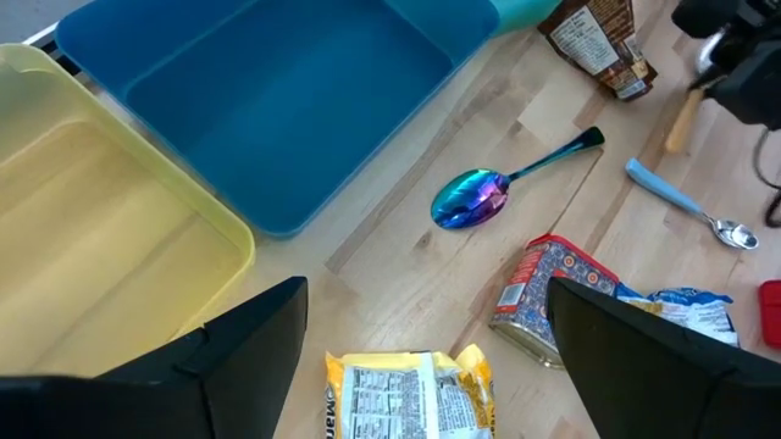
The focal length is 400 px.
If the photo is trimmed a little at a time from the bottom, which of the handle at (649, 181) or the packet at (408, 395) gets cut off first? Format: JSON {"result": "the packet"}
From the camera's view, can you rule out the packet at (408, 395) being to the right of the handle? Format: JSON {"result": "yes"}
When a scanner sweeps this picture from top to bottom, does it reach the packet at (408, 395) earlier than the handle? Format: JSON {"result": "no"}
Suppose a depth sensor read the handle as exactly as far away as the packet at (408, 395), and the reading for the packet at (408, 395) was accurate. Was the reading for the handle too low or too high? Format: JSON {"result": "too low"}
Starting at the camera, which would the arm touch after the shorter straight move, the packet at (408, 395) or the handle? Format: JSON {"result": "the packet"}
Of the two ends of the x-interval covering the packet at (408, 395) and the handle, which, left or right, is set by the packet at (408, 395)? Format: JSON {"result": "left"}
